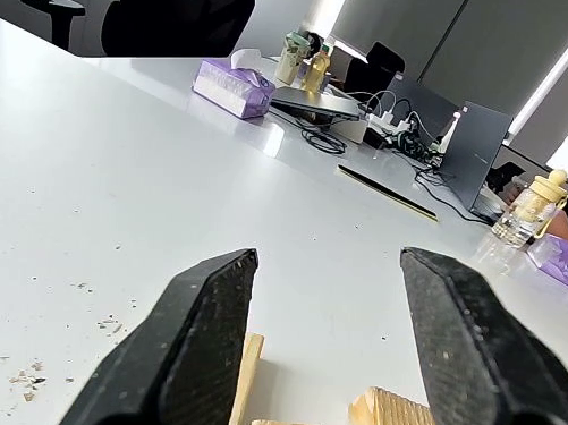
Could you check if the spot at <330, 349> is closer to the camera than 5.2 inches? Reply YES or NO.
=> NO.
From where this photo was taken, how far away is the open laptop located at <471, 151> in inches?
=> Around 35.1 inches.
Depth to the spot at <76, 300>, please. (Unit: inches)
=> Around 7.4 inches.
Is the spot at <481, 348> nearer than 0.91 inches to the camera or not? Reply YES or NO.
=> NO.
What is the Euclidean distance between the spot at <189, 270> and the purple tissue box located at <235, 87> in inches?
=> Around 22.1 inches.
